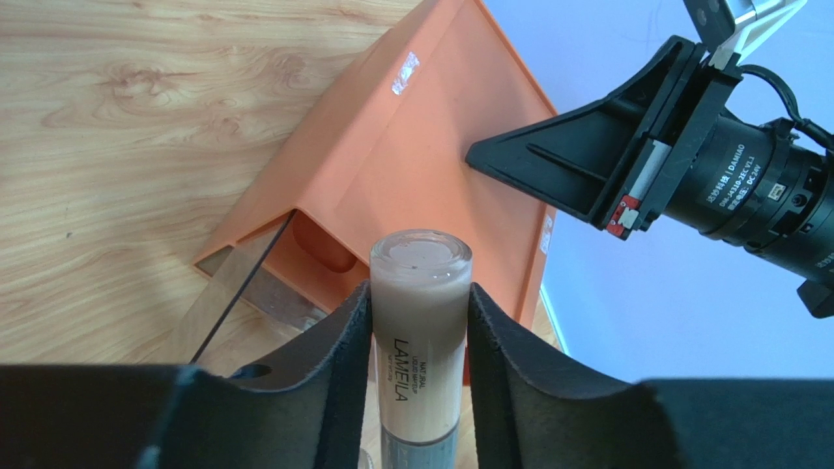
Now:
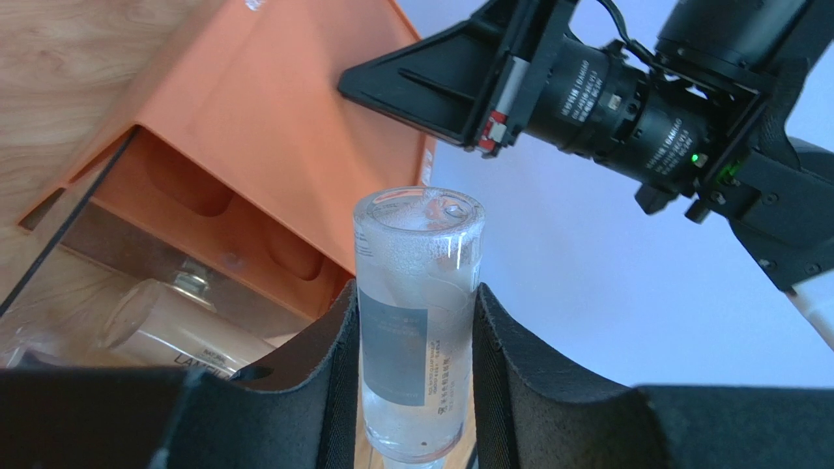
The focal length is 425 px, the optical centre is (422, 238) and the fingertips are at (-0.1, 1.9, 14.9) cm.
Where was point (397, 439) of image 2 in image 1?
out of view
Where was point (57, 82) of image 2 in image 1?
[232, 143]
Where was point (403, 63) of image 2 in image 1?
[532, 139]
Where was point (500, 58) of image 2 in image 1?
[638, 140]
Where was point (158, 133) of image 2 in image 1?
[311, 216]
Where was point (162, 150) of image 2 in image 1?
[312, 226]
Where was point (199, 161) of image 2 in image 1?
[341, 239]
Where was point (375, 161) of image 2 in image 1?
[494, 228]
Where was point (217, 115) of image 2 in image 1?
[360, 195]
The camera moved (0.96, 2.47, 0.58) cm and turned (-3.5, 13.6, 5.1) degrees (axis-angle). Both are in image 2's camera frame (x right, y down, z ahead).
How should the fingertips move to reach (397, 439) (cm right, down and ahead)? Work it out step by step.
Same point in image 1: out of view, so can't triangulate
Depth by eye ≈ 13.9 cm
Right of the camera = (x − centre x) × depth ÷ focal length = (397 − 422) × 13.9 ÷ 425 = -0.8 cm
Down from the camera = (y − centre y) × depth ÷ focal length = (439 − 238) × 13.9 ÷ 425 = 6.6 cm
Offset = (right, down, depth) − fingertips = (-0.8, 6.6, 13.9) − (-0.1, 1.9, 14.9) = (-0.7, 4.7, -1.0) cm
Between the fingers? no
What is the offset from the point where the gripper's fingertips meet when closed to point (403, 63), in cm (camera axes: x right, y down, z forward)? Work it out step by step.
Same point in image 1: (532, 139)
Lens distortion: small
With the camera's turn undone = (532, 139) rotated by (3.5, -13.6, -5.1) degrees = (420, 110)
Shift in y = 110 − 63 = 47 px
Pixels from centre = 110 − 238 = -128 px
Depth = (focal length × move down − pixels from centre × move ahead) ÷ shift = (425 × 2.47 − (-128) × 0.58) ÷ 47 = (1049.75 − (-74.24)) ÷ 47 = 1123.99 ÷ 47 = 23.9 cm
Right of the camera = (x − centre x) × depth ÷ focal length = (403 − 422) × 23.9 ÷ 425 = -1.1 cm
Down from the camera = (y − centre y) × depth ÷ focal length = (63 − 238) × 23.9 ÷ 425 = -9.8 cm
Offset = (right, down, depth) − fingertips = (-1.1, -9.8, 23.9) − (-0.1, 1.9, 14.9) = (-1.0, -11.7, 9.0) cm
Between the fingers? no
